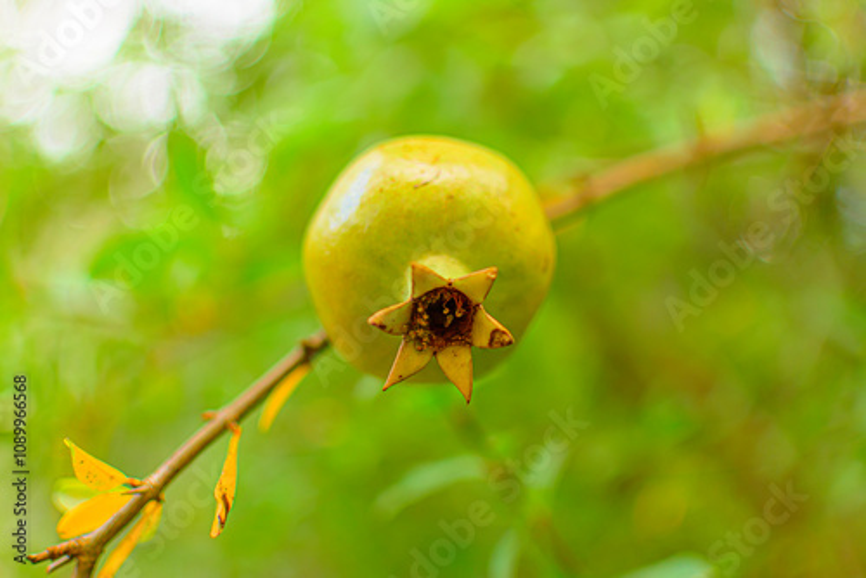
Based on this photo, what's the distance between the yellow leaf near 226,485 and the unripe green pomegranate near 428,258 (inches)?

3 in

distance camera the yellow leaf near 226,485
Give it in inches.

11 in

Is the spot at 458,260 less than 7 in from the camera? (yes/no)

no

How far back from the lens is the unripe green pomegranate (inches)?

11 in

